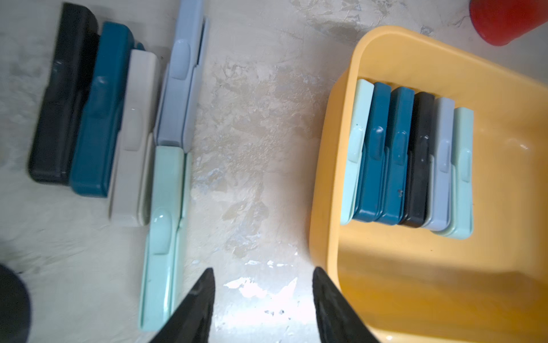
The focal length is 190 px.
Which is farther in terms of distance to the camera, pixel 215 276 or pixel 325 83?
pixel 325 83

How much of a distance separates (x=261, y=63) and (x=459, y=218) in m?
0.27

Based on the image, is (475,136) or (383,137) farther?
(475,136)

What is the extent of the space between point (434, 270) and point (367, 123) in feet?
0.62

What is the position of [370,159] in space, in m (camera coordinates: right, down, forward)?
(0.104, -0.008, 0.194)

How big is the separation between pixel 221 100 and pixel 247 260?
161 millimetres

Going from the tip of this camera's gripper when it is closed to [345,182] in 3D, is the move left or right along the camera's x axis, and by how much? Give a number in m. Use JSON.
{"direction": "right", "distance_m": 0.075}

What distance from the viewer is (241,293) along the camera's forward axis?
0.19m

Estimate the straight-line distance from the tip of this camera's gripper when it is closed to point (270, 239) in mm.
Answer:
109

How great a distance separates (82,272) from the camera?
17.0cm

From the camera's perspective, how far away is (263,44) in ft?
0.74

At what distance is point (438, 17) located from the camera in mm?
280

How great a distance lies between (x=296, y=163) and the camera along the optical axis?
217 millimetres

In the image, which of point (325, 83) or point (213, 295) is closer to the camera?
point (213, 295)

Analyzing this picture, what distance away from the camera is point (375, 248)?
220 mm

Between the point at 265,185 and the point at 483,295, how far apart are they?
0.30 meters

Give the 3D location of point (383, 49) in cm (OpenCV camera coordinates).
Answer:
(10.9, -10.4, 18.1)

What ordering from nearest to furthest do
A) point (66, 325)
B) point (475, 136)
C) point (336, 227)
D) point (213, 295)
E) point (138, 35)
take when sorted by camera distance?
point (213, 295)
point (336, 227)
point (66, 325)
point (138, 35)
point (475, 136)

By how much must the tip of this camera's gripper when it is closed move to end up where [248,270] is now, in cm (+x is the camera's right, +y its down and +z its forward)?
(-2.0, 4.8, 10.0)

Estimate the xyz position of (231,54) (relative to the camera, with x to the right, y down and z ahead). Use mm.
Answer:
(-41, -121, 218)

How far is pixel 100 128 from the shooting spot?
157 millimetres

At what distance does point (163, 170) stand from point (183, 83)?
7.6 cm

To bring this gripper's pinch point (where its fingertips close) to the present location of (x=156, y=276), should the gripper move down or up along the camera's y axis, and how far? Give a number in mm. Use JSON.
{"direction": "down", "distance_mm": 32}

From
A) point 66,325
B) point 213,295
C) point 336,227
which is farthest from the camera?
point 66,325

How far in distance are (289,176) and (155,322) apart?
166 millimetres

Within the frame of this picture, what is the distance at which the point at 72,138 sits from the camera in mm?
154

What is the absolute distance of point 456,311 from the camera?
0.20 m
